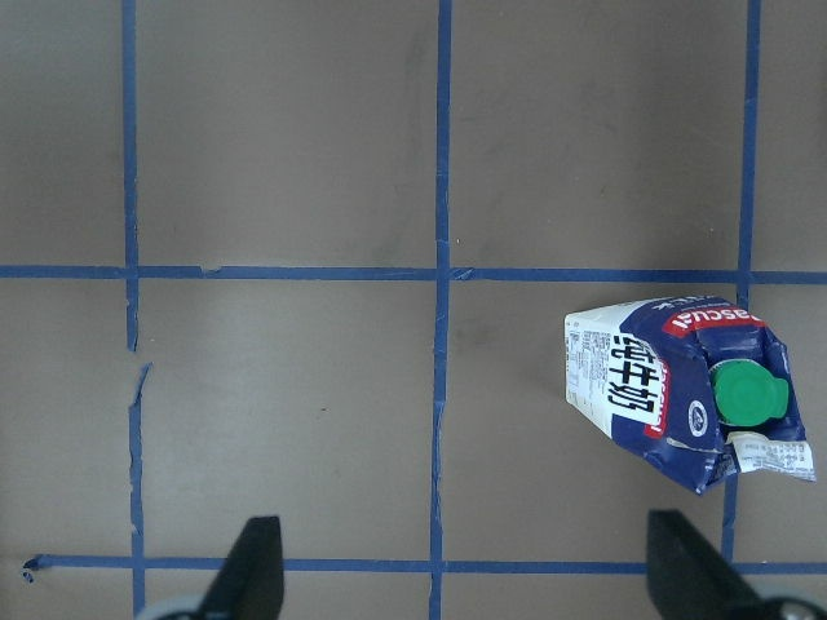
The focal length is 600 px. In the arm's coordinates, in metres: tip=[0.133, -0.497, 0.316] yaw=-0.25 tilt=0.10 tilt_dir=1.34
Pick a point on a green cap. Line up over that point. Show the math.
Green cap: pixel (751, 397)
Where the gripper would land: (434, 378)
Offset right in the picture ≈ 0.148 m
Offset up in the picture ≈ 0.011 m, after correcting for the viewing angle (in raw pixels, the point is below the landing spot)
Picture right, in the arm's axes = (cos(yaw), sin(yaw)) = (cos(-0.25), sin(-0.25)) = (0.969, -0.247)
Picture up, in the arm's axes = (-sin(yaw), cos(yaw)) = (0.247, 0.969)
Move = offset right × picture right + offset up × picture up = 0.148 × (0.969, -0.247) + 0.011 × (0.247, 0.969) = (0.146, -0.026) m
Target = tip + move = (0.133, -0.497) + (0.146, -0.026) = (0.279, -0.523) m
Length of the move = √(0.146² + (-0.026)²) = 0.148 m
Already lined up (within 0.02 m)? 0.148 ≥ 0.02, so no
